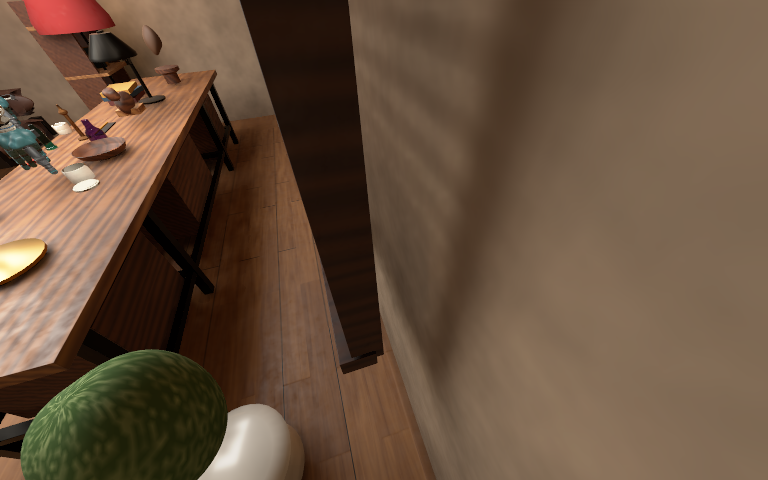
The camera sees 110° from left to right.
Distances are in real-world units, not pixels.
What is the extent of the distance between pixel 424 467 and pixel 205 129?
327.5cm

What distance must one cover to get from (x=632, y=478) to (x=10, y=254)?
1.74 metres

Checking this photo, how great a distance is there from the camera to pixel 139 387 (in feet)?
1.72

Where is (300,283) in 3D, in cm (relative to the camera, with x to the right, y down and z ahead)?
(-57.6, 30.0, 187.6)

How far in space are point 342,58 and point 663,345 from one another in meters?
0.31

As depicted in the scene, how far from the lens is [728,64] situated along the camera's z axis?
115 mm

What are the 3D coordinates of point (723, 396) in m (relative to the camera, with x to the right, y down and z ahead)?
(0.179, 0.082, 0.143)

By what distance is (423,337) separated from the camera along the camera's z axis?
0.75m

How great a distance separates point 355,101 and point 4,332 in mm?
1302

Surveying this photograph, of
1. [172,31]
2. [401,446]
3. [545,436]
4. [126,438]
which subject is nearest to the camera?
[545,436]

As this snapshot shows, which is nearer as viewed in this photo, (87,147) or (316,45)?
(316,45)

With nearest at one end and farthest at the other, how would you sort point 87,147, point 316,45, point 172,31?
1. point 316,45
2. point 87,147
3. point 172,31

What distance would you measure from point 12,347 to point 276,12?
4.043 feet

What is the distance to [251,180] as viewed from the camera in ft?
9.36

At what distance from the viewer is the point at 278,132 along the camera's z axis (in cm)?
369.9

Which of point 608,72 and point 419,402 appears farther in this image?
point 419,402

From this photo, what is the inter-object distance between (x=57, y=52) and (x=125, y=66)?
821 millimetres

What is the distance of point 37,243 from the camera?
1045 millimetres

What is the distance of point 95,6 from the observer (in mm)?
2560

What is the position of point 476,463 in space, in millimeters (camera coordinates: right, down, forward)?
(193, 467, 568)

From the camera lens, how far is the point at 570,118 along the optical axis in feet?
0.62

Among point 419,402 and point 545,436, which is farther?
point 419,402

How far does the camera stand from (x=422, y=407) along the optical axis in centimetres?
103.5
